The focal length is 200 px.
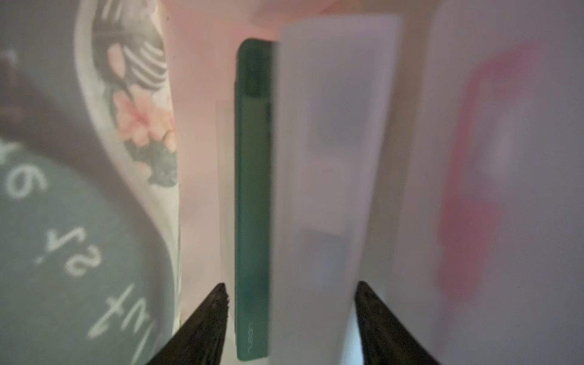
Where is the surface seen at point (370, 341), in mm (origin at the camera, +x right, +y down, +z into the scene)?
(32, 60, 80)

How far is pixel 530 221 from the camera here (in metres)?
0.071

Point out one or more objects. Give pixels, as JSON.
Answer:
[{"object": "pencil case", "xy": [325, 157]}, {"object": "green case", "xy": [252, 189]}]

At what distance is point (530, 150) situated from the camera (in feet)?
0.229

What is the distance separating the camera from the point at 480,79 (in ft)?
0.261

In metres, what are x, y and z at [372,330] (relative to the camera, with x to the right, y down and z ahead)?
(0.032, 0.054, 0.077)

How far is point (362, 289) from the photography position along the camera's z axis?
0.089 meters

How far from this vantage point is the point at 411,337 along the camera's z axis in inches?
2.54

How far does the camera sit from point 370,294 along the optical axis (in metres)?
0.085

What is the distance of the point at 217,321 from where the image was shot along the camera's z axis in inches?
3.48

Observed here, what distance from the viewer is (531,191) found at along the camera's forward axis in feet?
0.230
